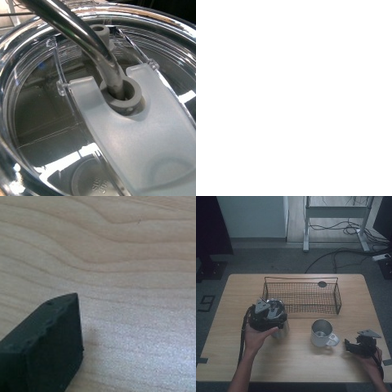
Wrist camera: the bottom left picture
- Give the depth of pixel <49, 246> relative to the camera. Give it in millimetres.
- About 138 millimetres.
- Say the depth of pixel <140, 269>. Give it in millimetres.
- Somewhere near 122 millimetres.
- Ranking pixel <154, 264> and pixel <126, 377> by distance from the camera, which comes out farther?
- Pixel <154, 264>, by depth.
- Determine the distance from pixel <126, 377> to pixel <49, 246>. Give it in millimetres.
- That's roughly 72 millimetres.
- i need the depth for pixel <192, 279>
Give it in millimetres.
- 114 millimetres from the camera.
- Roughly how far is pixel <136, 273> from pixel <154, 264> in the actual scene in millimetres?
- approx 9 millimetres
